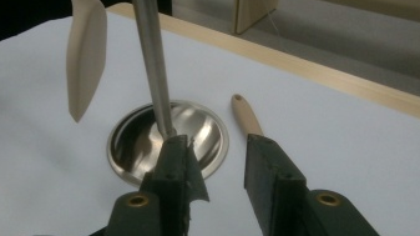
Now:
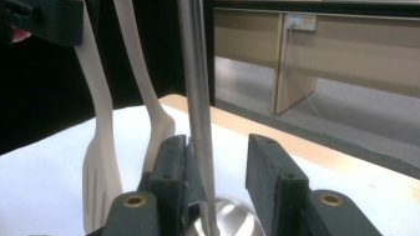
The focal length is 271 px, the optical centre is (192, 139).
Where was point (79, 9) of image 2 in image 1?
moved
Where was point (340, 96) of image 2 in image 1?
[301, 14]
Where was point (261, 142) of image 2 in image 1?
on the gripper
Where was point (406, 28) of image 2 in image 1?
out of view
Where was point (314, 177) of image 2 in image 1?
[272, 80]
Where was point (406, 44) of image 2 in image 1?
out of view
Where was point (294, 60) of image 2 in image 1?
out of view
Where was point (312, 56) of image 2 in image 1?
out of view
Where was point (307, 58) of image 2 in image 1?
out of view
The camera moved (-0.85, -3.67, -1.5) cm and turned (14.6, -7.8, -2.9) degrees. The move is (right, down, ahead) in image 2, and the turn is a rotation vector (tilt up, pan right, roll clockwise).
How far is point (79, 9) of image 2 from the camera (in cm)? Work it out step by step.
Same point in image 1: it moved, so can't triangulate
Depth ≈ 13.0 cm
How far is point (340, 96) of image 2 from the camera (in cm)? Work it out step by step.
Same point in image 1: (301, 14)
Lens distortion: small
With the camera's turn undone = (301, 14) rotated by (-14.6, 7.8, 2.9) degrees = (340, 92)
Shift in y = 92 − 96 = -4 px, too small to triangulate
Depth ≈ 201.3 cm
